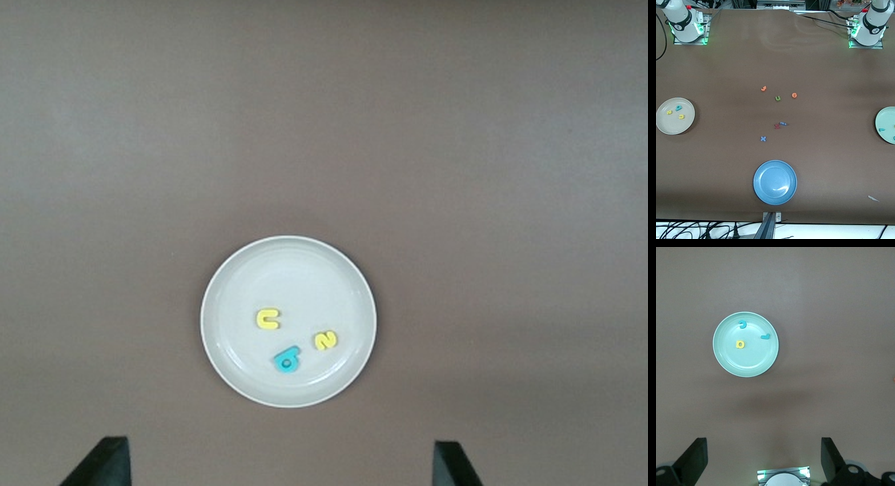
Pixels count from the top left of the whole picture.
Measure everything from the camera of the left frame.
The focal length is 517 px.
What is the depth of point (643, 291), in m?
0.596
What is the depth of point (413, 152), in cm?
58.0
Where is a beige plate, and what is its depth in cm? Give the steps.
Pixel: (318, 277)
Endpoints: (199, 321), (377, 321)
Apparent span = 377 − 199 = 178 px
Real span ≈ 20.0 cm
Distance from the camera = focal length × real span / apparent span = 517 × 20.0 / 178 = 58.1 cm
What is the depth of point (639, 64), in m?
0.568
